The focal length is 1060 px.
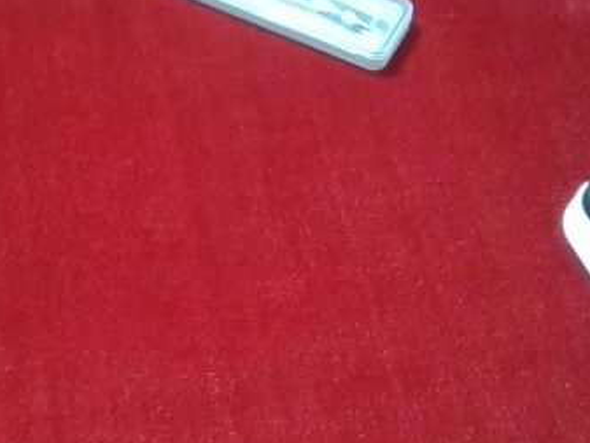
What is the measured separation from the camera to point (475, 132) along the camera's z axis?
1.506 ft

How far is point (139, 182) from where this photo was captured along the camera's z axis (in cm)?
43.5

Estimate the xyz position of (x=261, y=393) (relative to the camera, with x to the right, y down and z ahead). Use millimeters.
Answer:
(-12, 63, 389)

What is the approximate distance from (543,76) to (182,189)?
0.547 feet

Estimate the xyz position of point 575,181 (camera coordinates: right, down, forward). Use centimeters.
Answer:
(11.3, -1.6, 44.9)

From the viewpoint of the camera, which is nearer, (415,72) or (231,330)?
(231,330)

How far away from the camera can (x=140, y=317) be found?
402 millimetres

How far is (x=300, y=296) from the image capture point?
0.411 m

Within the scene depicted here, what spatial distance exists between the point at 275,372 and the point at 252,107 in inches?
4.90

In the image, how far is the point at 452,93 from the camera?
1.542 feet

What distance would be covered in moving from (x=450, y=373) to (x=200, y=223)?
0.372ft

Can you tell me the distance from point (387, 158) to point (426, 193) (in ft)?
0.074

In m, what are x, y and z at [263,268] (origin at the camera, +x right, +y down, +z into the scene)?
(-0.012, 0.019, 0.417)

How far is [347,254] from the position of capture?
0.423m

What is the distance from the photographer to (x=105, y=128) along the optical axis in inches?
17.67

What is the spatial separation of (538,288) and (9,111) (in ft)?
0.753

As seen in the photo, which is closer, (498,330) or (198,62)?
(498,330)

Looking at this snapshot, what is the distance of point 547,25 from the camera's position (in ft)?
1.621

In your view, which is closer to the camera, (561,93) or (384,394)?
(384,394)

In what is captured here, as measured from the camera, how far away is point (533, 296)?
16.48 inches

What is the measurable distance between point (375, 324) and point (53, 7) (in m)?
0.212
